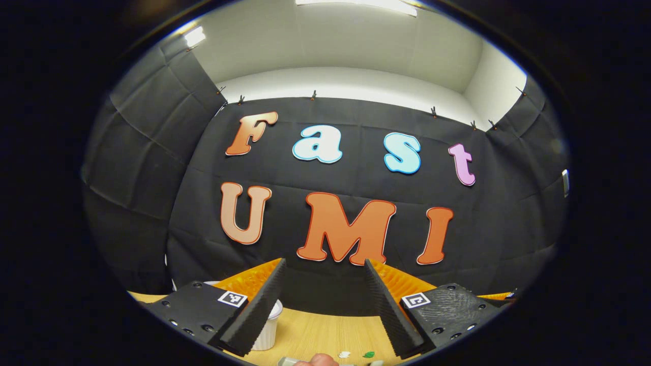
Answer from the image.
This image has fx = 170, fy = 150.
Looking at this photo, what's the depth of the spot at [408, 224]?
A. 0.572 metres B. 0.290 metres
A. 0.572 metres

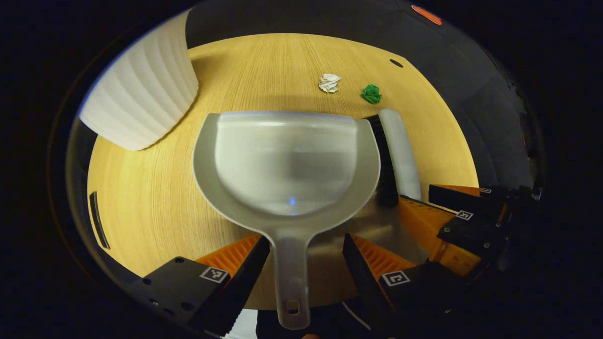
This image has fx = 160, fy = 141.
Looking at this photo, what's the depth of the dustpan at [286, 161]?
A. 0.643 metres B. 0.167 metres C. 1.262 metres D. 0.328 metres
B. 0.167 metres

